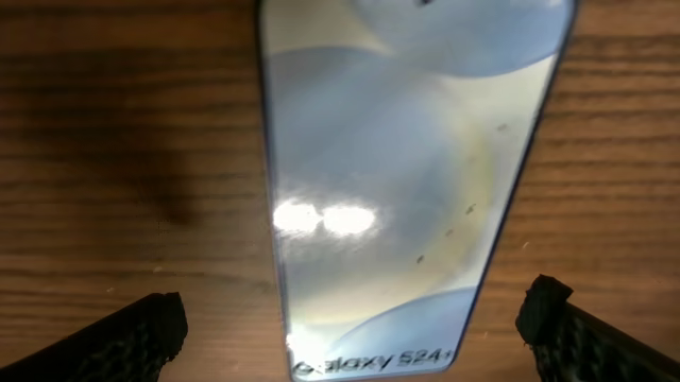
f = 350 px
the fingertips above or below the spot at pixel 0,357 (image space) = Above.
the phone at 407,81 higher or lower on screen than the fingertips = Higher.
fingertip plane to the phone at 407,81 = 2.1 centimetres.
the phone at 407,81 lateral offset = Right: 1.8 centimetres.
